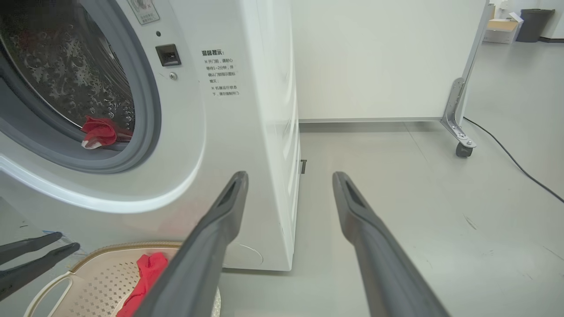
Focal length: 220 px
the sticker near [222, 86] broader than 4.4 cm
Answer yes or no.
no
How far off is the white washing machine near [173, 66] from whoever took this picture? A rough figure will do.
About 23 cm from the camera.
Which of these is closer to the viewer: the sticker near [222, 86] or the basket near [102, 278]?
The sticker is closest.
